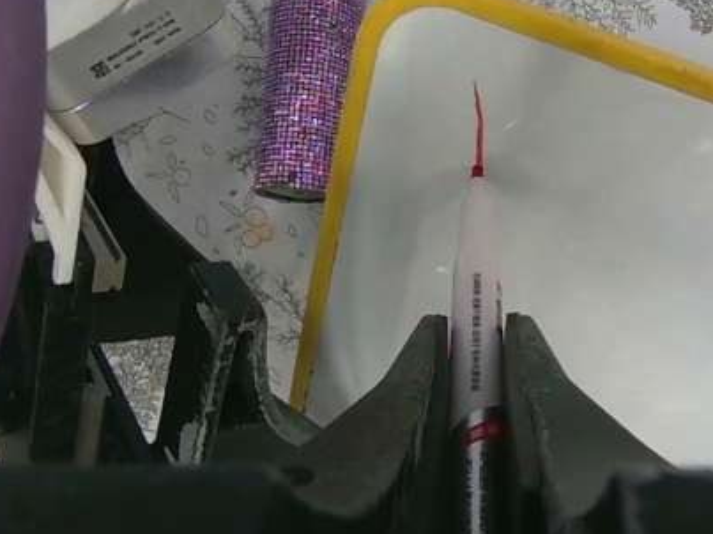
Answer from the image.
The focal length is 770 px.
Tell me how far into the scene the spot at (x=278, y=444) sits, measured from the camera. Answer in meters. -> The depth is 0.204 meters.
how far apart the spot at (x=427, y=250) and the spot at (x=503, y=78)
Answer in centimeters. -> I get 5.3 centimeters.
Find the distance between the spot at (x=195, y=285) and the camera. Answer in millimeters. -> That's 170 millimeters.
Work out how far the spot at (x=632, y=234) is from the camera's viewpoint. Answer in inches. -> 7.0 inches.
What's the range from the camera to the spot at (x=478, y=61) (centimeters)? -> Maybe 16.8 centimeters.
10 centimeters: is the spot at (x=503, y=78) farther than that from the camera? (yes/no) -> Yes
